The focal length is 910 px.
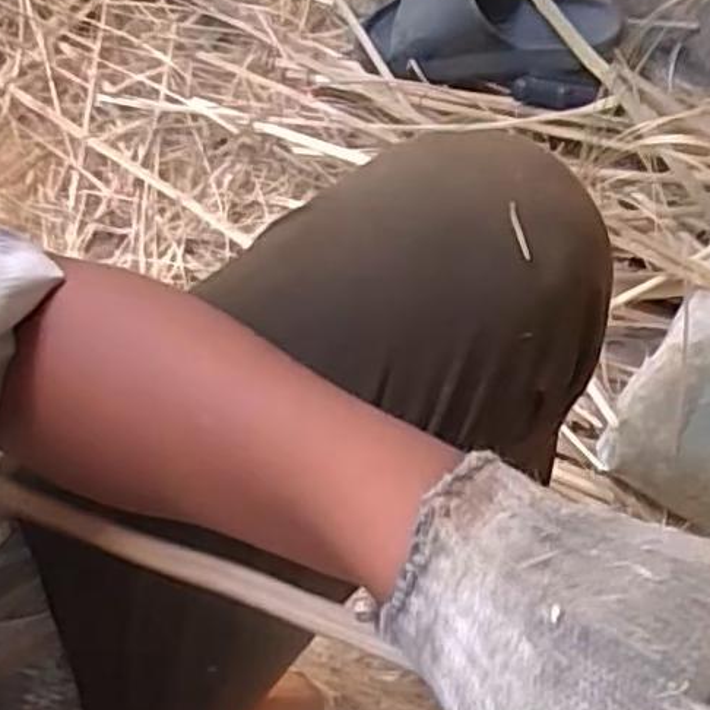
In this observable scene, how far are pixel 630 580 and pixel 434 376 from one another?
0.15 m

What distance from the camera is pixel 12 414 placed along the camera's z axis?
1.177ft

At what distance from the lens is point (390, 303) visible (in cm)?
36.4

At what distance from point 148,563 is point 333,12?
2.573ft

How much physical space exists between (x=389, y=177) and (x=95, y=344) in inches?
5.08

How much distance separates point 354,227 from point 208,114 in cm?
59.8

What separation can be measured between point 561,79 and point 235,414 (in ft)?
2.29

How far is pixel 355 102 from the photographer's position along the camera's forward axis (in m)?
0.89

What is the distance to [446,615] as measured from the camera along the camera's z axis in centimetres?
22.7

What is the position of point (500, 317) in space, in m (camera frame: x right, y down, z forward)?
(0.057, -0.015, 0.347)

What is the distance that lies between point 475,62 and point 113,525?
26.39 inches

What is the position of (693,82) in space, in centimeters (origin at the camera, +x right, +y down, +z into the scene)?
(36.4, -29.4, 93.2)

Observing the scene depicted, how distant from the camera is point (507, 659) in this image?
8.37 inches

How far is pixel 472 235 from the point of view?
1.144 feet

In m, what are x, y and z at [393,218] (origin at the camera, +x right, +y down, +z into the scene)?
(0.016, -0.055, 0.362)

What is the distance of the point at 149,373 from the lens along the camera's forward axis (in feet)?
1.02

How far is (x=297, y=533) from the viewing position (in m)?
0.28

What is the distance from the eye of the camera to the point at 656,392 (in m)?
0.66
